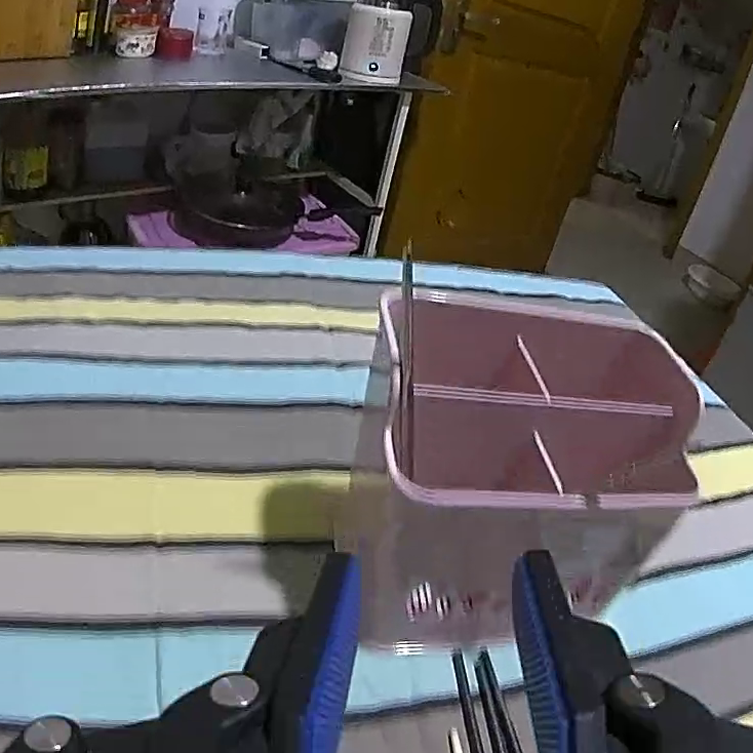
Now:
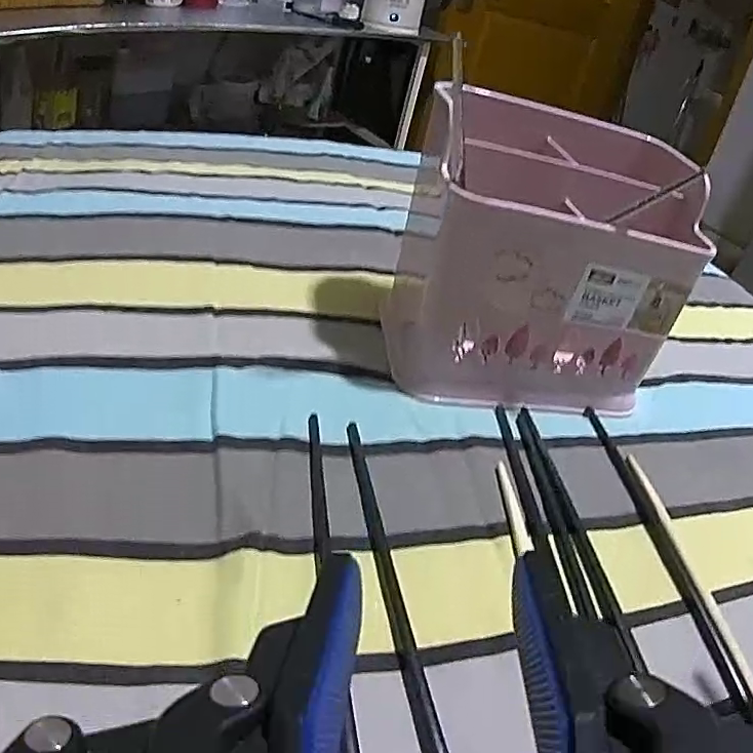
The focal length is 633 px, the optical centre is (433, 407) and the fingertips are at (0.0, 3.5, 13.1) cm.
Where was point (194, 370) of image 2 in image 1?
[136, 637]
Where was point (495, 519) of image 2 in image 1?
out of view
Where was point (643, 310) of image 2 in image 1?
[617, 554]
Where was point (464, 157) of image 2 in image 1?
[411, 417]
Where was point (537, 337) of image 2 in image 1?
[497, 591]
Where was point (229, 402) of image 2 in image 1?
[174, 675]
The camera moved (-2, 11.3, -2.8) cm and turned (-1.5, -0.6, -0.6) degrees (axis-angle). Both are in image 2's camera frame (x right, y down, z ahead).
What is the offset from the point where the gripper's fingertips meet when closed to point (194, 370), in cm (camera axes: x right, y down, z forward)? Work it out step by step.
Match in image 1: (136, 637)
Lens distortion: too large to triangulate
Depth ≈ 28.9 cm
Right of the camera ≈ -11.5 cm
Down from the camera ≈ -1.7 cm
Offset = (right, down, depth) − fingertips = (-11.5, -1.7, 28.9) − (0.0, 3.5, 13.1) = (-11.5, -5.2, 15.8) cm
Between the fingers? no
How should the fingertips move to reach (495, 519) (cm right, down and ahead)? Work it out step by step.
Match in image 1: out of view, so can't triangulate
Depth ≈ 27.0 cm
Right of the camera = (x − centre x) × depth / focal length = (495 − 433) × 27.0 / 633 = 2.6 cm
Down from the camera = (y − centre y) × depth / focal length = (519 − 407) × 27.0 / 633 = 4.8 cm
Offset = (right, down, depth) − fingertips = (2.6, 4.8, 27.0) − (0.0, 3.5, 13.1) = (2.6, 1.3, 13.9) cm
Between the fingers? no
